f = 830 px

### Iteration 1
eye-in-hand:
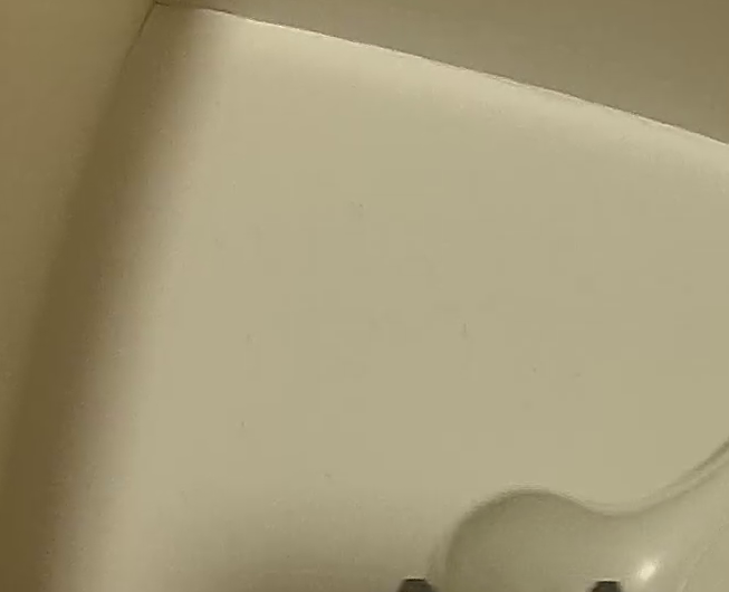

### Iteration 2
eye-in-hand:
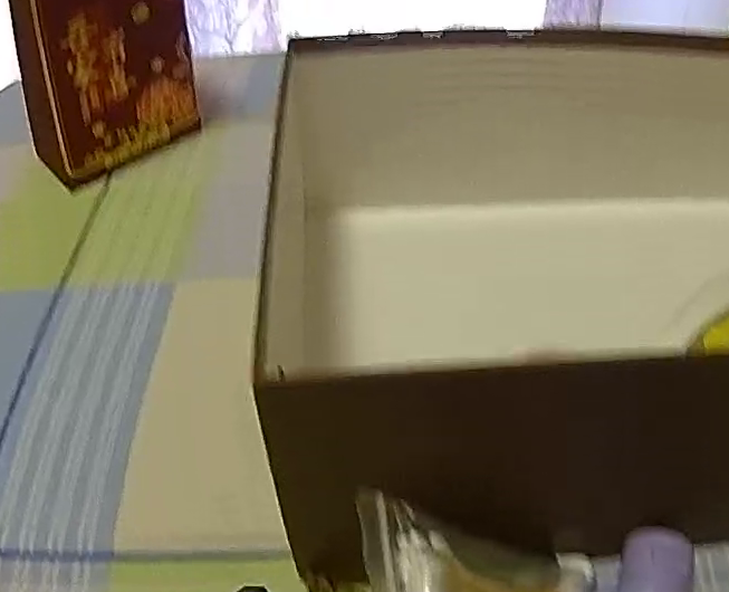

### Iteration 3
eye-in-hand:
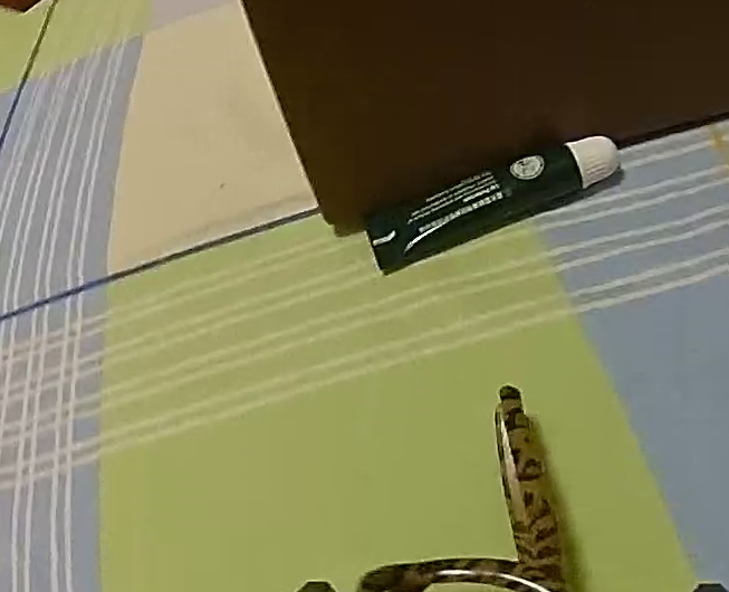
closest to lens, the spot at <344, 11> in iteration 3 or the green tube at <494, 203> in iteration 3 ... the spot at <344, 11> in iteration 3
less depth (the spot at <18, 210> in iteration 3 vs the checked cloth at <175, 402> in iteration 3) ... the checked cloth at <175, 402> in iteration 3
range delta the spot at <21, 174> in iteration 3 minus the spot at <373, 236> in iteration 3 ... 3 inches
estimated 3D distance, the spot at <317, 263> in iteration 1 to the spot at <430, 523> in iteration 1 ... 3 inches
